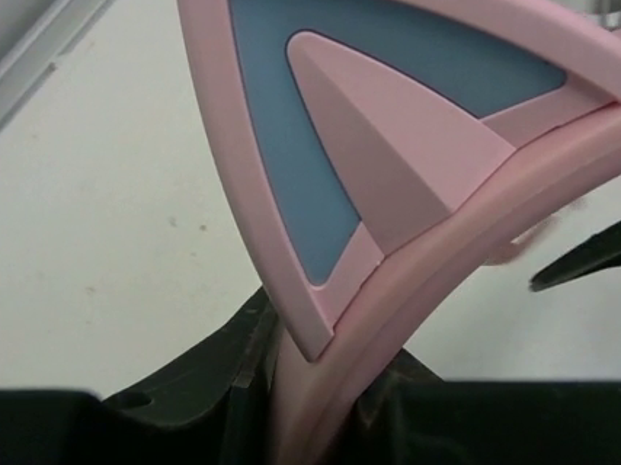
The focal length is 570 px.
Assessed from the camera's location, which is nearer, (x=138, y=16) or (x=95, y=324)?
(x=95, y=324)

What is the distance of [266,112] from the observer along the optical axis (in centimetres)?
6.1

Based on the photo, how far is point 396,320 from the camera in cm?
6.7

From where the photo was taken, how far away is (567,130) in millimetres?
61

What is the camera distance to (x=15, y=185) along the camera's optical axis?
1.677 feet

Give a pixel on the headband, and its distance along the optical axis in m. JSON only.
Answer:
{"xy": [444, 240], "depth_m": 0.064}

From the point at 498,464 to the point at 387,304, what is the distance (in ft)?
0.118

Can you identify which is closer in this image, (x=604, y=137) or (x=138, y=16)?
(x=604, y=137)

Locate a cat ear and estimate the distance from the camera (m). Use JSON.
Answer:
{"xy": [327, 108], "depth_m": 0.061}

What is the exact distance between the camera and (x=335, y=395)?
71 mm

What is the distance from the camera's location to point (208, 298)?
489 mm

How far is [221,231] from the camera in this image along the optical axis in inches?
19.81

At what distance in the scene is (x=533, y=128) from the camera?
0.203 ft

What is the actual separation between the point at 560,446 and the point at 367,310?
3.7 cm

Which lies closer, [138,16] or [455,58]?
[455,58]

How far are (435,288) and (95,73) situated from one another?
545mm

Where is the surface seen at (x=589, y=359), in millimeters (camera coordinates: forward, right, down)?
(480, 240, 109)

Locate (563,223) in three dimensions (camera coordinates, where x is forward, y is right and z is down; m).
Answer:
(0.508, 0.230, -0.009)

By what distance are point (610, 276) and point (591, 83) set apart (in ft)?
1.643
